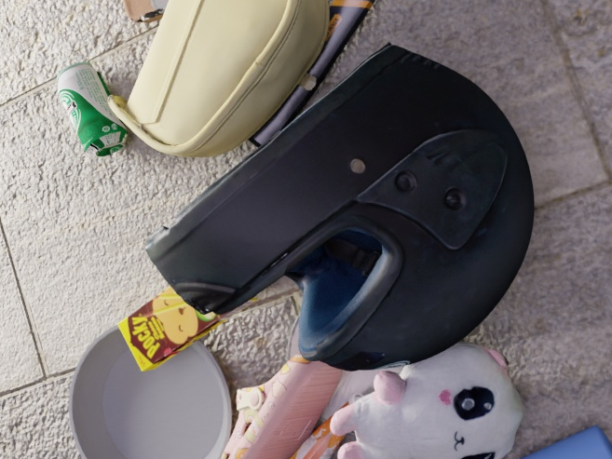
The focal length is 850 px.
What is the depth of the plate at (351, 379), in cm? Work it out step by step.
Edges: (296, 324), (400, 371)
True size: about 11.6 cm
Apparent size = sqrt((400 - 296)^2 + (371 - 324)^2) = 114 px
Depth = focal length * true size / apparent size = 850 * 11.6 / 114 = 86.5 cm
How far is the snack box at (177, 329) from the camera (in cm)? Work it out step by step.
Edges: (140, 369), (223, 315)
True size: about 10.4 cm
Apparent size = sqrt((223 - 140)^2 + (369 - 315)^2) = 99 px
Depth = focal length * true size / apparent size = 850 * 10.4 / 99 = 89.3 cm
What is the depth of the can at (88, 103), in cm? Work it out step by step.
Edges: (70, 65), (111, 154)
True size: about 11.1 cm
Apparent size = sqrt((111 - 70)^2 + (154 - 65)^2) = 98 px
Depth = focal length * true size / apparent size = 850 * 11.1 / 98 = 96.3 cm
